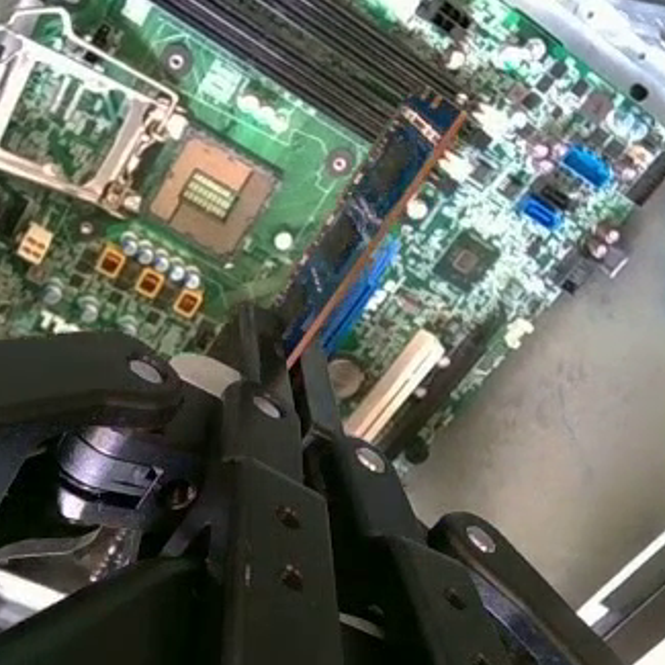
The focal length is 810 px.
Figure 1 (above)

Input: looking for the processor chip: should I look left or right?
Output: left
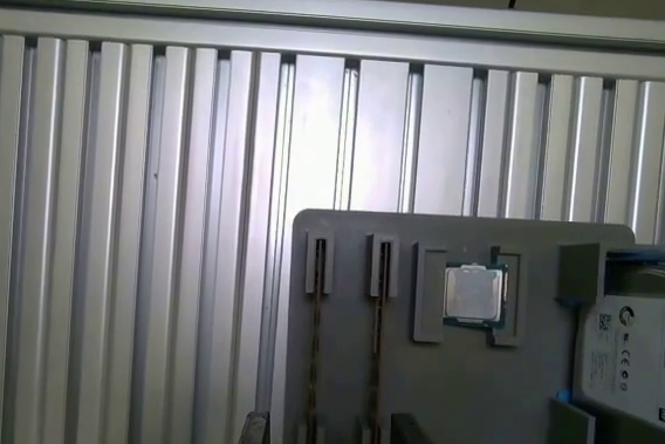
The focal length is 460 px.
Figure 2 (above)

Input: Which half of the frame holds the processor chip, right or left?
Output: right
